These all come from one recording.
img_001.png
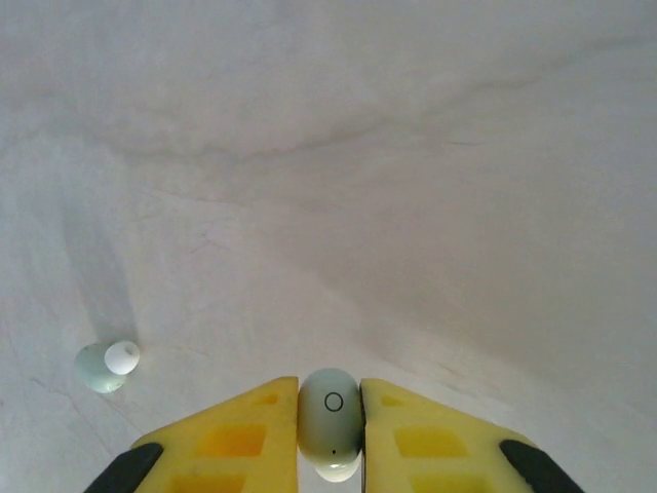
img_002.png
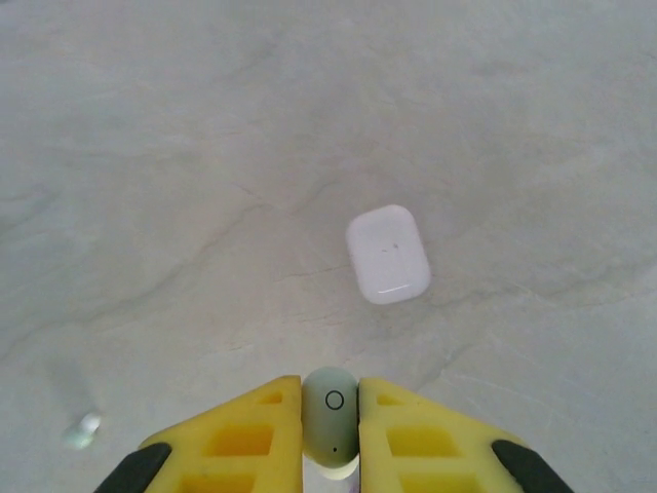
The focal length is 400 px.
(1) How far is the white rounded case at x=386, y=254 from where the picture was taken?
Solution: 24.5 centimeters
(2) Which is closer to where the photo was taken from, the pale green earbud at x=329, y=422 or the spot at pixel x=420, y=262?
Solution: the pale green earbud at x=329, y=422
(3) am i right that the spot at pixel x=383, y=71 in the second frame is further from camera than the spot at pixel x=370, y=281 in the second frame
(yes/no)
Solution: yes
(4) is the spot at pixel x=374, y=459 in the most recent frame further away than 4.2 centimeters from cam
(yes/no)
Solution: yes
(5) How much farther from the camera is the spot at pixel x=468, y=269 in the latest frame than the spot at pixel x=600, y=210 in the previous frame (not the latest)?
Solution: 15.7 centimeters
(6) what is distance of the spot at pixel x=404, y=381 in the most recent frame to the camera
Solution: 24.6 centimeters
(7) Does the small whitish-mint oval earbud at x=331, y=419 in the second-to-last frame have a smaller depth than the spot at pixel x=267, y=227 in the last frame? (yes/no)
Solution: yes
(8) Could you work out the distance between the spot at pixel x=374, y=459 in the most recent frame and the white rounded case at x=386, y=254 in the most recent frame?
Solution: 18.9 centimeters
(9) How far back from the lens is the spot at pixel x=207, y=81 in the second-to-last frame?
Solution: 13.1 centimeters
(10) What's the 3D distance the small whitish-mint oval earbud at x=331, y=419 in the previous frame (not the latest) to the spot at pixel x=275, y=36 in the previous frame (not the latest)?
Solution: 10.7 centimeters
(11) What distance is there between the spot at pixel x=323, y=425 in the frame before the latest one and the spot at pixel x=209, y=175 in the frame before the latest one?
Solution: 8.8 centimeters
